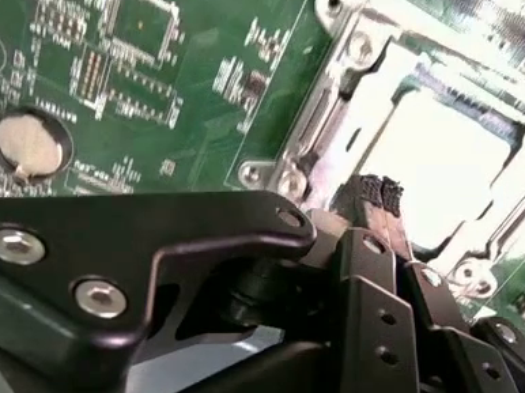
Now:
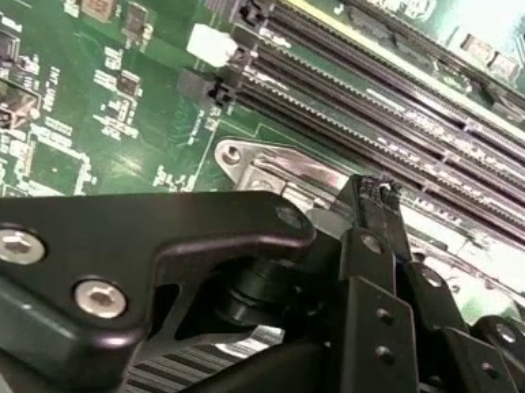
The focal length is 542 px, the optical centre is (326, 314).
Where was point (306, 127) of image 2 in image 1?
out of view
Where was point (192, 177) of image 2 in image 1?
[287, 33]
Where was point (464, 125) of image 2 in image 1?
out of view
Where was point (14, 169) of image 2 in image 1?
[97, 24]
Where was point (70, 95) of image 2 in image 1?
out of view
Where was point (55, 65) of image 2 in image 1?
out of view
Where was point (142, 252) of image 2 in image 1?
on the gripper
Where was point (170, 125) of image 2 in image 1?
out of view
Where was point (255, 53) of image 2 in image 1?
out of view
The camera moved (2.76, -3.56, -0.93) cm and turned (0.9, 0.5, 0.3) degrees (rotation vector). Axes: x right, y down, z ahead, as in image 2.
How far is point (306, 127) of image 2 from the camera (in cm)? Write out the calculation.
In image 1: out of view, so can't triangulate
Depth ≈ 14.9 cm
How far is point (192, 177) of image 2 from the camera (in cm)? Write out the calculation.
In image 1: (287, 33)
Lens distortion: small
Corrected for the turn = (287, 33) rotated by (-0.9, -0.5, -0.3) degrees = (281, 44)
Disparity in y = 44 − 177 = -133 px
Pixels from centre = 44 − 314 = -270 px
Depth = (focal length × move down − pixels from centre × move ahead) / disparity = (542 × (-3.56) − (-270) × (-0.93)) / (-133) = (-1929.52 − 251.1) / (-133) = -2180.62 / (-133) = 16.4 cm
